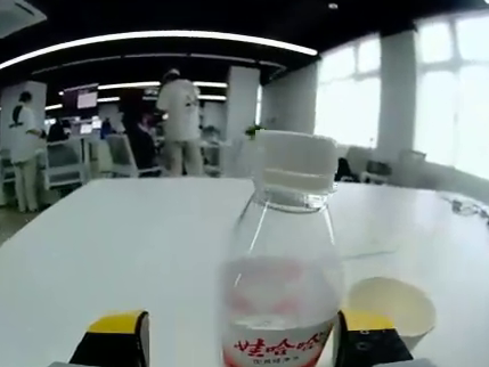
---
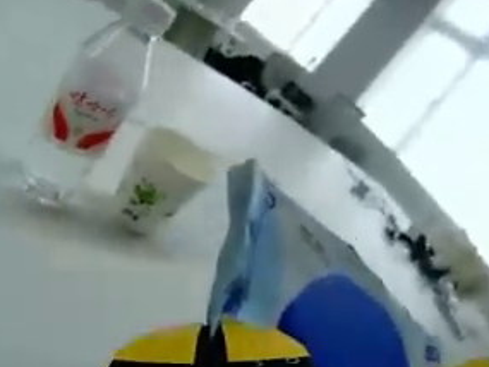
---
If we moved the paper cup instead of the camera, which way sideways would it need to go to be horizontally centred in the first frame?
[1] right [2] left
[2]
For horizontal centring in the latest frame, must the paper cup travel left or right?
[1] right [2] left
[1]
